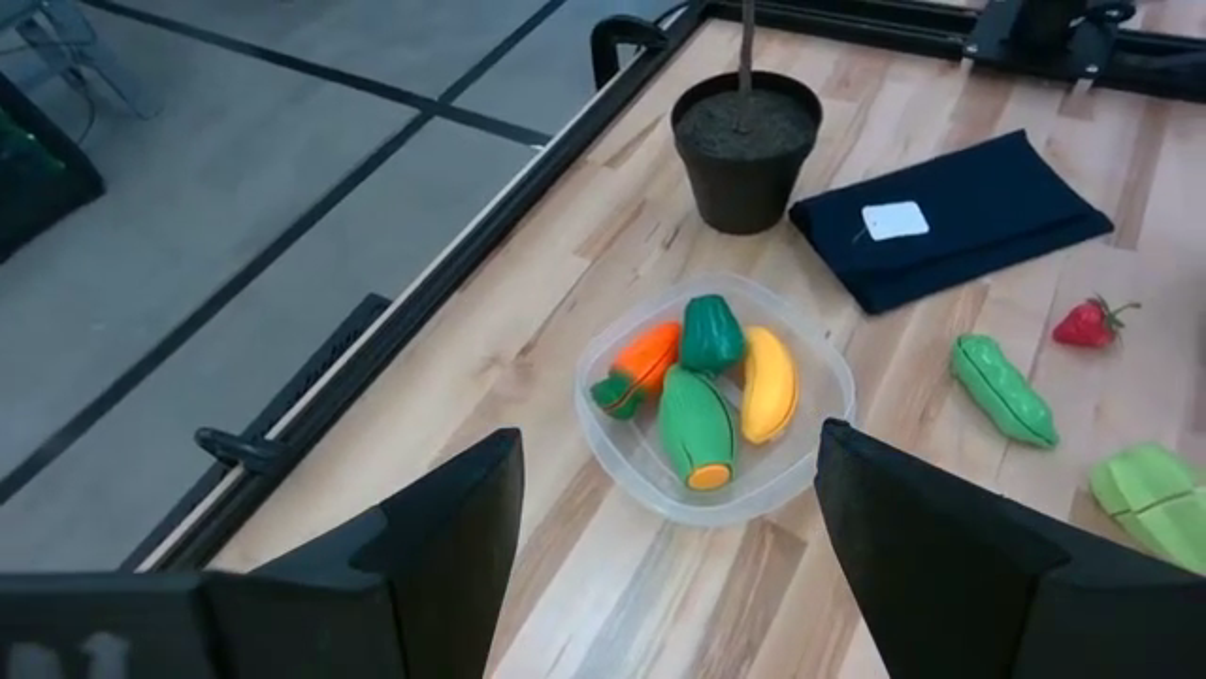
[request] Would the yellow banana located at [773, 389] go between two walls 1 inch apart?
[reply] no
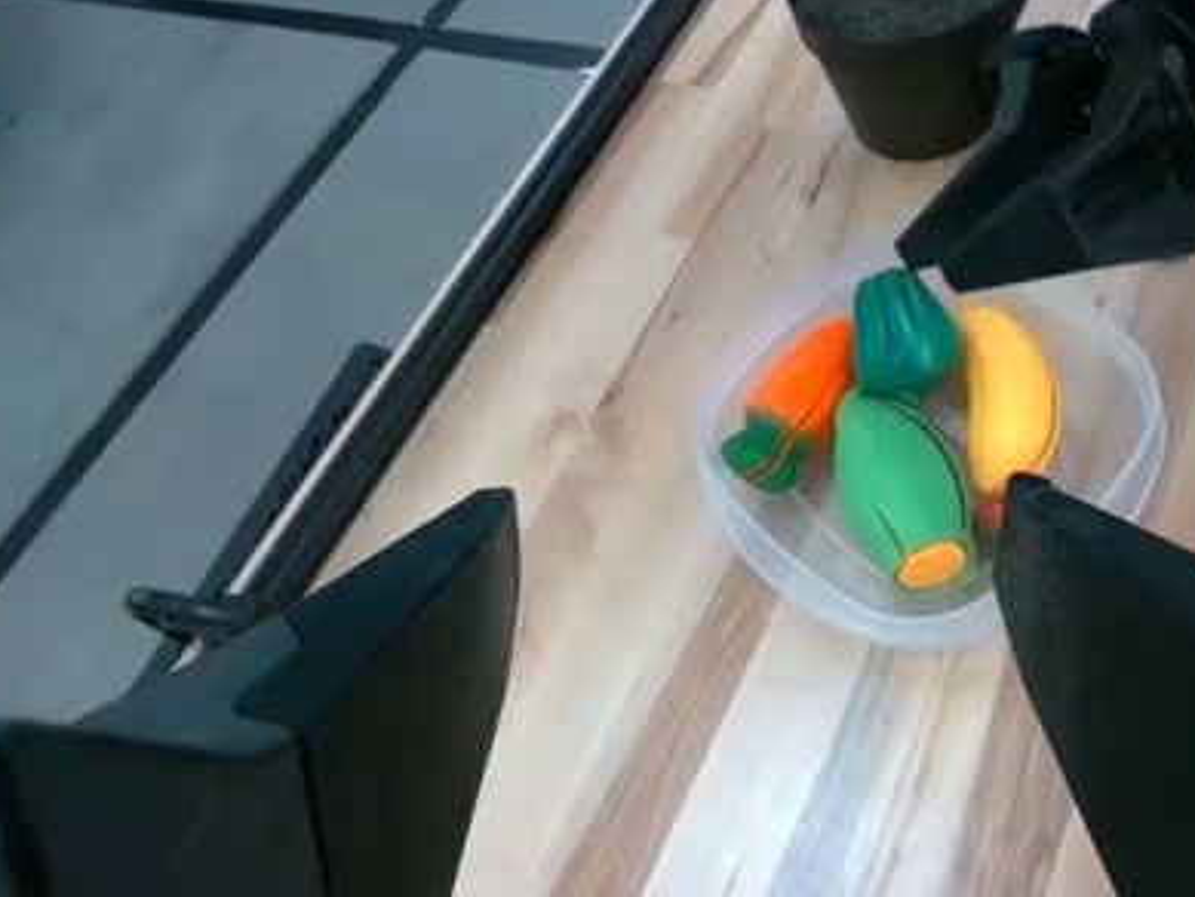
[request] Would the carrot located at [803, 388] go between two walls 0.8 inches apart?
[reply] no
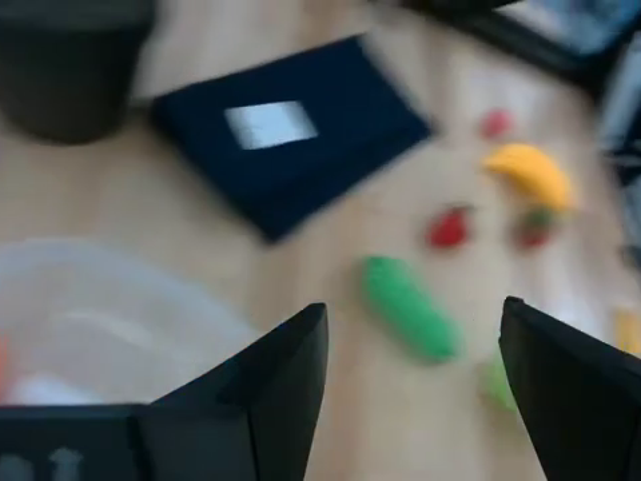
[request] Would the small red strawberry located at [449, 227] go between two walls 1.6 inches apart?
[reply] yes
